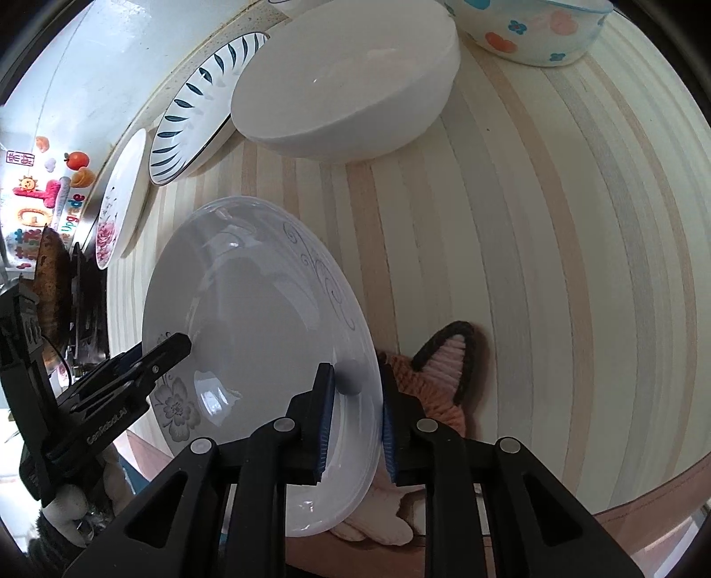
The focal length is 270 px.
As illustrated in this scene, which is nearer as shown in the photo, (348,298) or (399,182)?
(348,298)

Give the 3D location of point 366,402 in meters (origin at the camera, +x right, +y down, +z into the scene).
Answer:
(0.004, 0.036, 0.095)

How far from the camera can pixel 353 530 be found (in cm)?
13.3

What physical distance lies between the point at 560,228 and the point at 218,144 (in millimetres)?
238

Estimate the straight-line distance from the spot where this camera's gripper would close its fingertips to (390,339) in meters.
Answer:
0.025

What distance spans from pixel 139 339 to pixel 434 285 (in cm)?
31.3

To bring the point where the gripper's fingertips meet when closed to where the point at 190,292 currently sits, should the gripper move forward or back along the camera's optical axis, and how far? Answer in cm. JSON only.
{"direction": "forward", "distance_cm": 2.4}

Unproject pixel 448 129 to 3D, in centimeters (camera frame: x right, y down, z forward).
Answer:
(5.0, -9.1, 11.8)

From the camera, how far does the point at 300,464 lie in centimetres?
6.4

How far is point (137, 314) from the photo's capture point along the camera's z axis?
0.805ft

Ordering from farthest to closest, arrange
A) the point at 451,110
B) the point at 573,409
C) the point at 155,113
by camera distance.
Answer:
the point at 155,113 → the point at 451,110 → the point at 573,409

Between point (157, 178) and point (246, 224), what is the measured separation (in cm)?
18.0

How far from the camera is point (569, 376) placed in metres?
0.095

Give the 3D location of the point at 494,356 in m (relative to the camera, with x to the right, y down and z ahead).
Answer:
(0.064, 0.025, 0.110)

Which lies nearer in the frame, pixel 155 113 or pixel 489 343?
pixel 489 343

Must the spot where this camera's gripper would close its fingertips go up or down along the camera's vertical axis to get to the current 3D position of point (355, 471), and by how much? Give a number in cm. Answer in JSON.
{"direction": "down", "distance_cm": 3.4}

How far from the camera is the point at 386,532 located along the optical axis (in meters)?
0.124

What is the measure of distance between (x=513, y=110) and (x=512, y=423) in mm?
163

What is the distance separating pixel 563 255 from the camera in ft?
0.319

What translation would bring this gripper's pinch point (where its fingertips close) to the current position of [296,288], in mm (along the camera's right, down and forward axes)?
(-28, -43, -3)

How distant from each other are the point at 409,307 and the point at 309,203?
0.082m

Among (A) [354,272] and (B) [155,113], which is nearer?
(A) [354,272]

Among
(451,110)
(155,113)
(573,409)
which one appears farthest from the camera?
(155,113)

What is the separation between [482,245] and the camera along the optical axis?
113 mm

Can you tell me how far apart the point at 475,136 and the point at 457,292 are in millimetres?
83

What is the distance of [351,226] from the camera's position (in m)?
0.139

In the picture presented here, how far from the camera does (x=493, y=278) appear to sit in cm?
11.1
